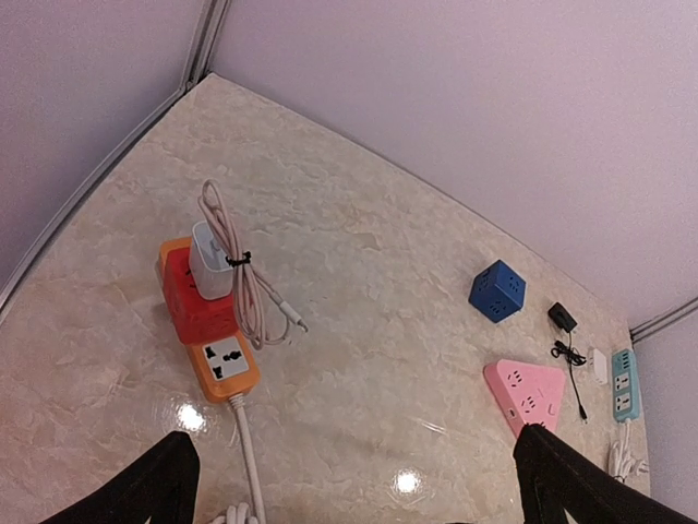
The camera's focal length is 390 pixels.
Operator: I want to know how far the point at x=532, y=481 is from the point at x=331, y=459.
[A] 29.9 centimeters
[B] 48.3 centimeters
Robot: A
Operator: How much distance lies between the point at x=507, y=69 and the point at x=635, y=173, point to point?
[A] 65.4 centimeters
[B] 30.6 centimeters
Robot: B
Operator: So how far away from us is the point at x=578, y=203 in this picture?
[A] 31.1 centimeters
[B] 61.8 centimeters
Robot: B
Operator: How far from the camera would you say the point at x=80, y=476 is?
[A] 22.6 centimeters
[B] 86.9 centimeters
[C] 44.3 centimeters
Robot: A
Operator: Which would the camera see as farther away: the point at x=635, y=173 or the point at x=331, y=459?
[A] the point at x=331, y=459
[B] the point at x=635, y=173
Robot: B
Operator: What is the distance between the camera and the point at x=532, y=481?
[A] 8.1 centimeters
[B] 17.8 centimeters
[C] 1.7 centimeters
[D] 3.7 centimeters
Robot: A
